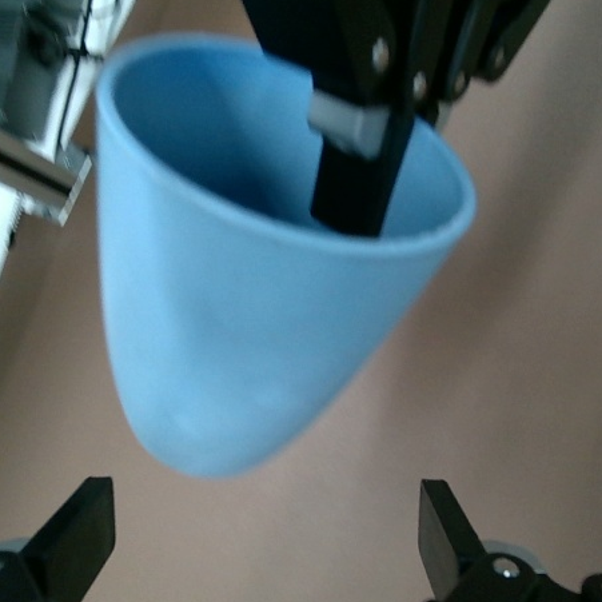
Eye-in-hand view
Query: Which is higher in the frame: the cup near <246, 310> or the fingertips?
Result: the cup near <246, 310>
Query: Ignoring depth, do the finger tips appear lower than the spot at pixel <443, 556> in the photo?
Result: no
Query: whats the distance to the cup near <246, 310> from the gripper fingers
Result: 6.0 centimeters
